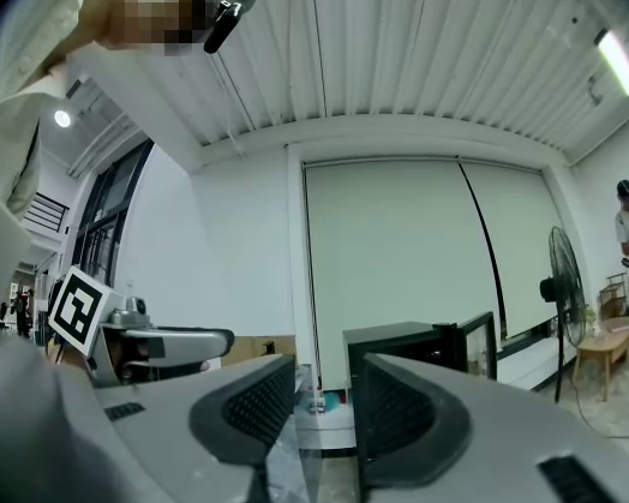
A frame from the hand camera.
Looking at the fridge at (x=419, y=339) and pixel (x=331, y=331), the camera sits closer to the fridge at (x=419, y=339).
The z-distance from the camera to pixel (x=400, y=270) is one hundred thirty-six centimetres.
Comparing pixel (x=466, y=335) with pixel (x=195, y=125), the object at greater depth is pixel (x=195, y=125).
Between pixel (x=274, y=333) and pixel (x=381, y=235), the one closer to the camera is pixel (x=274, y=333).
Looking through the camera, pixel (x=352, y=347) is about fifty-two centimetres away.
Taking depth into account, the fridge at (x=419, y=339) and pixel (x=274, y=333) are ninety-seven centimetres apart.
